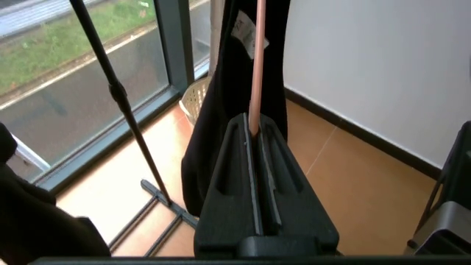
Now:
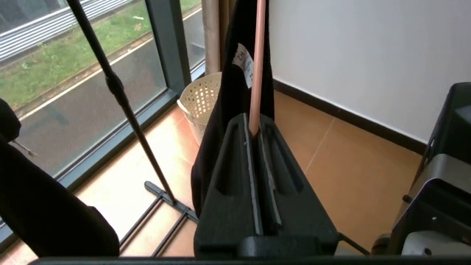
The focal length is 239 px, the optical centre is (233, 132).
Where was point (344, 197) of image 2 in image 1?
[338, 208]
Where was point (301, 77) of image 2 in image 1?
[306, 83]
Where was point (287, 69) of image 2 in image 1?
[293, 73]
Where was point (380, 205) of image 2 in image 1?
[372, 218]
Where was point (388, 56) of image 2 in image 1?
[397, 71]
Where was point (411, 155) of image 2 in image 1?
[408, 171]
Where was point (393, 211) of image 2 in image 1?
[384, 226]
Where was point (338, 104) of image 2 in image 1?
[340, 113]
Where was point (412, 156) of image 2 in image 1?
[409, 172]
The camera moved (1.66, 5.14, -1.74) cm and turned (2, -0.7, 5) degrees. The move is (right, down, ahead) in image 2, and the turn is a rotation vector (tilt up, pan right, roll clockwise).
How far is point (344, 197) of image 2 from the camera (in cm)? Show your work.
Match in image 1: (338, 208)
Lens distortion: small
Corrected for the turn = (338, 208) rotated by (-2, 0.7, -5) degrees = (349, 208)
Shift in y = 208 - 197 = 11 px
Pixels from centre = 208 - 132 = 76 px
Depth = (focal length * move down - pixels from centre * move ahead) / shift = (239 * 5.14 - 76 * (-1.74)) / 11 = (1228.46 - (-132.24)) / 11 = 1360.7 / 11 = 123.7 cm
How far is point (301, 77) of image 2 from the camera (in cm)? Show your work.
Match in image 1: (306, 83)
Lens distortion: small
Corrected for the turn = (306, 83) rotated by (-2, 0.7, -5) degrees = (305, 85)
Shift in y = 85 - 77 = 8 px, too small to triangulate
Depth by eye ≈ 148.7 cm
